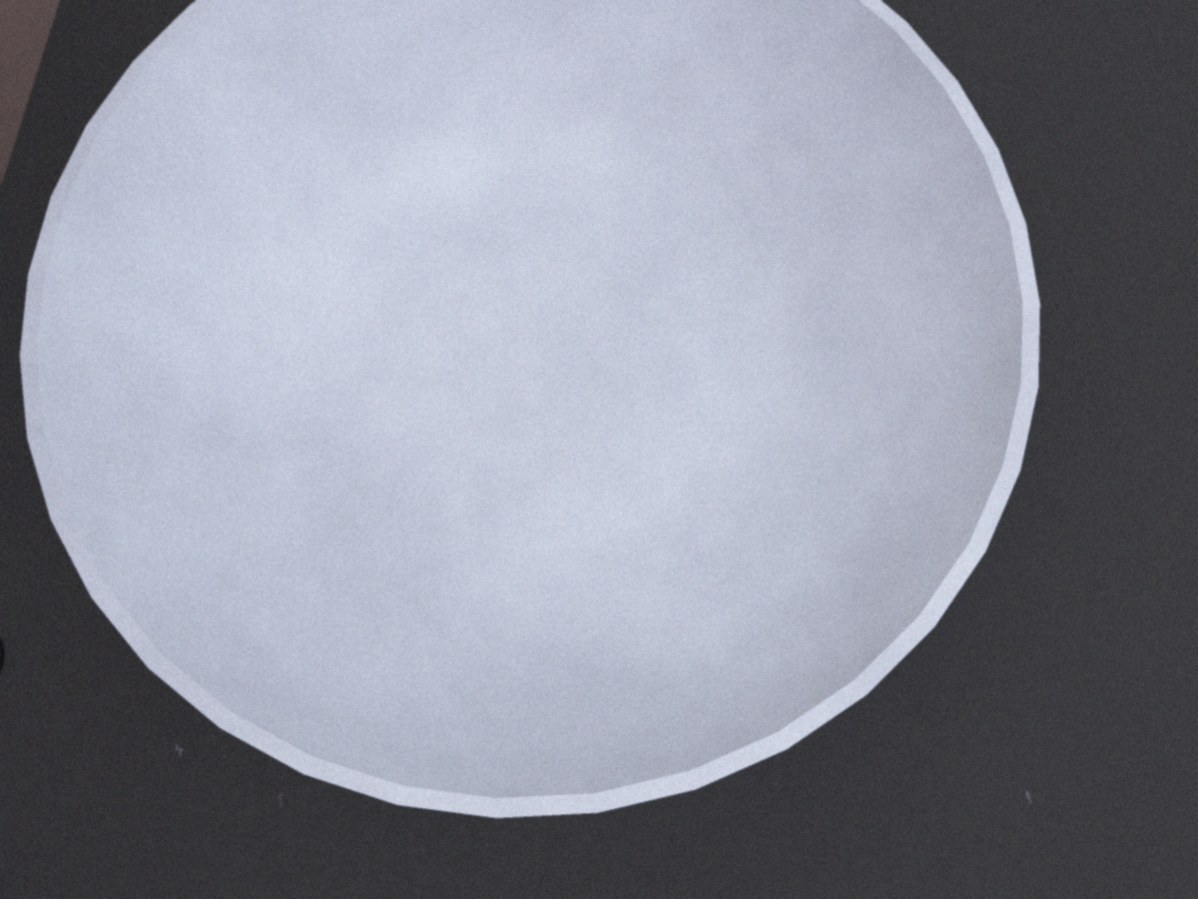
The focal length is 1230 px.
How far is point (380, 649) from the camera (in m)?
0.234
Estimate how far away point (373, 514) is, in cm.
25.5
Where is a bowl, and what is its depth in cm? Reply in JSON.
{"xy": [529, 380], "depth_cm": 26.5}
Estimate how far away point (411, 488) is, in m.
0.258
